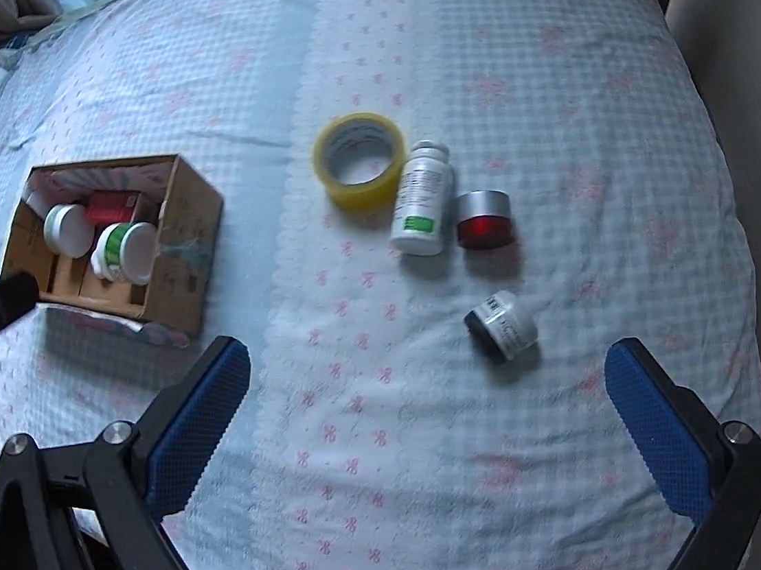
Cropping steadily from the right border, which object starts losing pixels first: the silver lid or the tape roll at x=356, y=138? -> The silver lid.
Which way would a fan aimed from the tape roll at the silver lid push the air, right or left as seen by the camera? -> Right.
